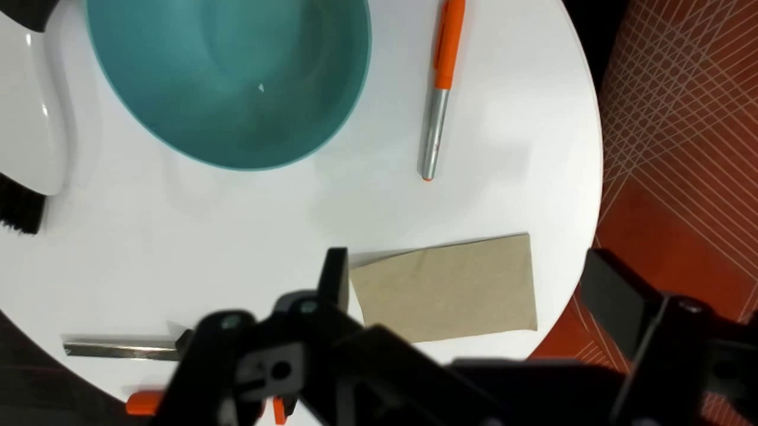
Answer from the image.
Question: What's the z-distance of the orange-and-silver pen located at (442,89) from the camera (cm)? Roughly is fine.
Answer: About 33 centimetres

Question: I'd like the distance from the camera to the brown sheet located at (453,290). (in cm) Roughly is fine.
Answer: About 42 centimetres

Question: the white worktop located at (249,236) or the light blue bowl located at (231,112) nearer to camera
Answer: The light blue bowl

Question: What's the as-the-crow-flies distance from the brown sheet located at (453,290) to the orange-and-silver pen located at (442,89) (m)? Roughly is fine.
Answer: About 0.19 metres

